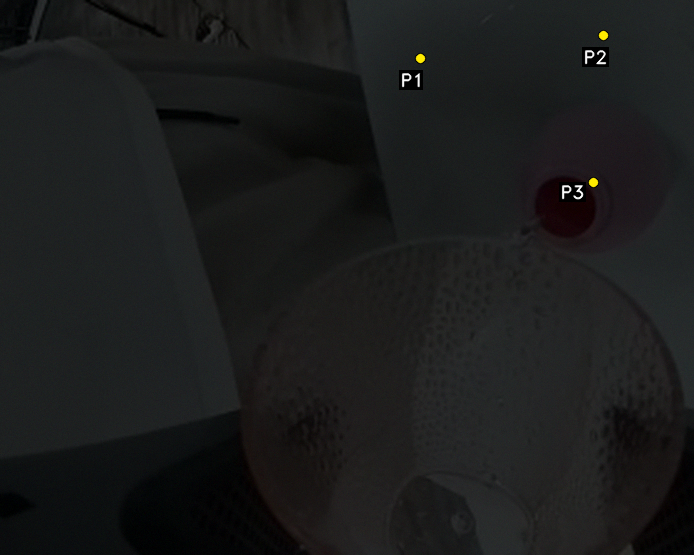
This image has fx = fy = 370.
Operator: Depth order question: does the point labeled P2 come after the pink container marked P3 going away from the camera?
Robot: yes
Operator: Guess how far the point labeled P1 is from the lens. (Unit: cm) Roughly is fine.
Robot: About 27 cm from the camera.
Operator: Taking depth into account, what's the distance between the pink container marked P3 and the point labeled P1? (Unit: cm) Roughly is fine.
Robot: Best guess: 23 cm.
